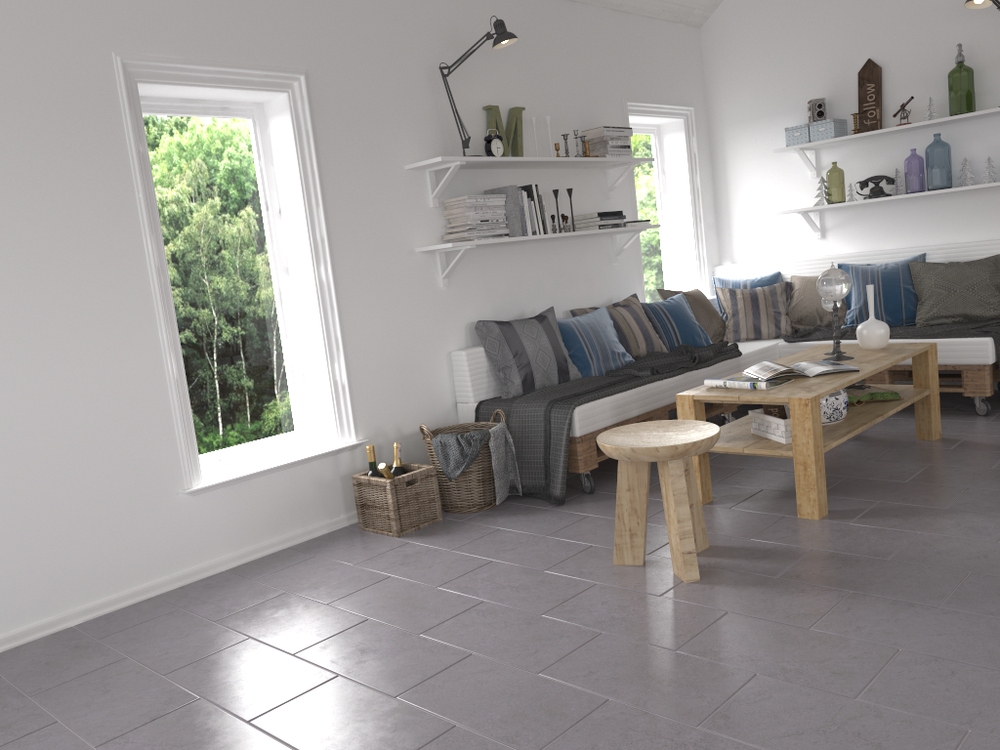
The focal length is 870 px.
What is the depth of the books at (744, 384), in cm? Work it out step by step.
Edge pixels: (704, 382), (788, 382)
Physical size ~ 36.7 cm
Apparent size = 788 - 704 = 84 px
Depth = focal length * physical size / apparent size = 870 * 36.7 / 84 = 380.1 cm
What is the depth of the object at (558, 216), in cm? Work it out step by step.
Edge pixels: (556, 188), (559, 231)
Physical size ~ 25.1 cm
Apparent size = sqrt((559 - 556)**2 + (231 - 188)**2) = 43 px
Depth = focal length * physical size / apparent size = 870 * 25.1 / 43 = 507.8 cm
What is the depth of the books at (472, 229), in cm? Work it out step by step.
Edge pixels: (445, 233), (506, 227)
Physical size ~ 32.5 cm
Apparent size = sqrt((506 - 445)**2 + (233 - 227)**2) = 61 px
Depth = focal length * physical size / apparent size = 870 * 32.5 / 61 = 463.5 cm
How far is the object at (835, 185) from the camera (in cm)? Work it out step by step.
Edge pixels: (834, 161), (837, 203)
Physical size ~ 27.3 cm
Apparent size = sqrt((837 - 834)**2 + (203 - 161)**2) = 42 px
Depth = focal length * physical size / apparent size = 870 * 27.3 / 42 = 565.5 cm
